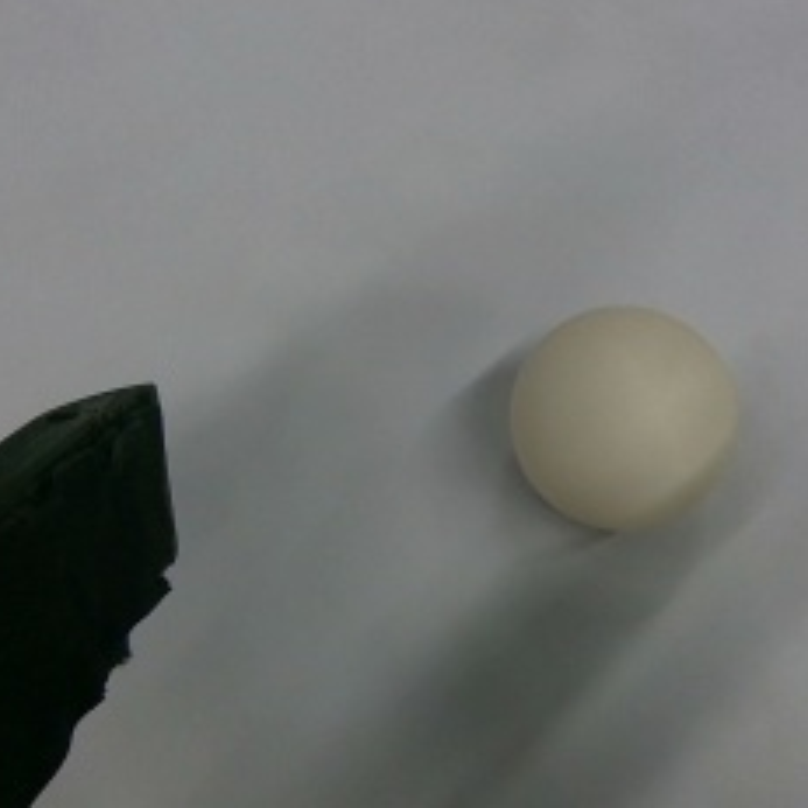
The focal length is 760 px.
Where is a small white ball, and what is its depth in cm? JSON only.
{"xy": [624, 421], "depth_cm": 12.2}
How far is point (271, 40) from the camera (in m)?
0.196
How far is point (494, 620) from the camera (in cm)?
14.5
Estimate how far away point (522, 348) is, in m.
0.165
